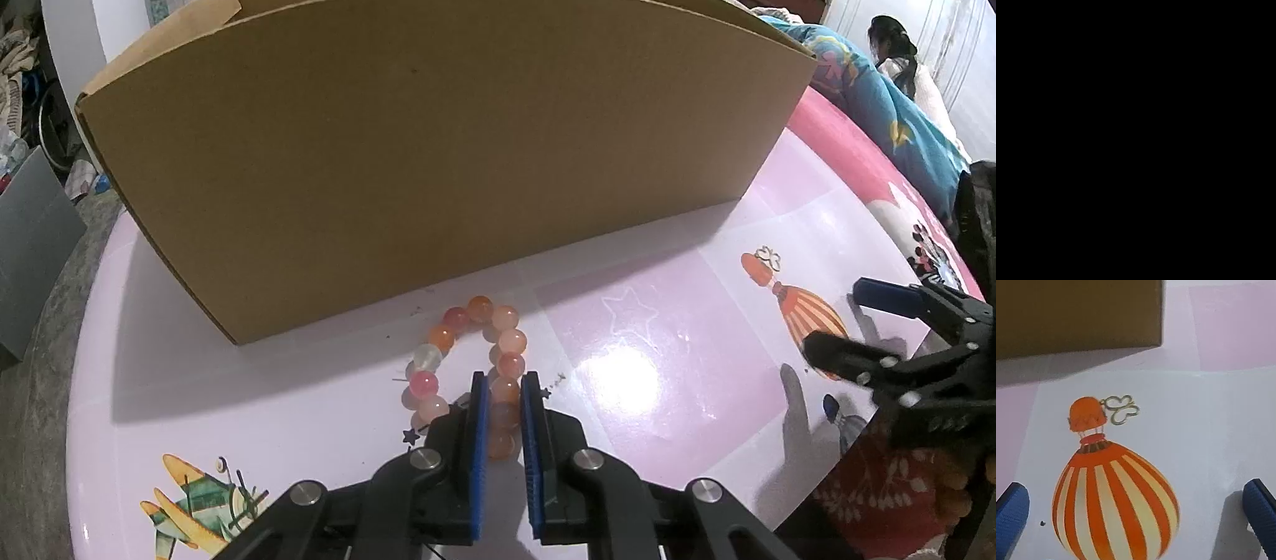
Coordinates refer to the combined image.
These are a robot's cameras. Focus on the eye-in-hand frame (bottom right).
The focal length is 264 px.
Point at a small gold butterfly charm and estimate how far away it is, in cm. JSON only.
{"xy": [1124, 409], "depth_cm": 14.4}
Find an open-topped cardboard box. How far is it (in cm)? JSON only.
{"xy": [1023, 280], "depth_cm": 11.5}
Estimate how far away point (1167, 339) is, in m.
0.169
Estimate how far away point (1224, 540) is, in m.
0.104
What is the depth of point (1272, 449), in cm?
12.3
